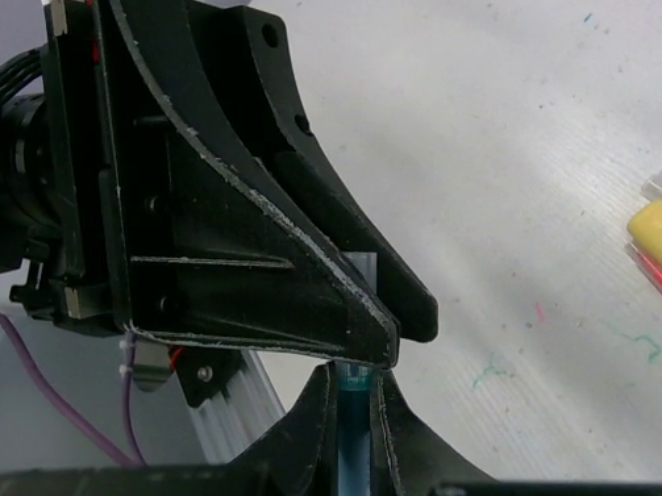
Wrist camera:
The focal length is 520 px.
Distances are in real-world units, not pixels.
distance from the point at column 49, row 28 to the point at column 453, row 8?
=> 33.8 cm
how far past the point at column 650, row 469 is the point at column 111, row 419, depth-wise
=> 30.6 cm
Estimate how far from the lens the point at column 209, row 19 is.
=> 17.2 cm
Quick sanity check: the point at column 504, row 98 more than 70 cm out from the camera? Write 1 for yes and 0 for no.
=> 0
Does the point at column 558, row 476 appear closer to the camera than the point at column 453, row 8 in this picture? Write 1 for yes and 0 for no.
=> 1
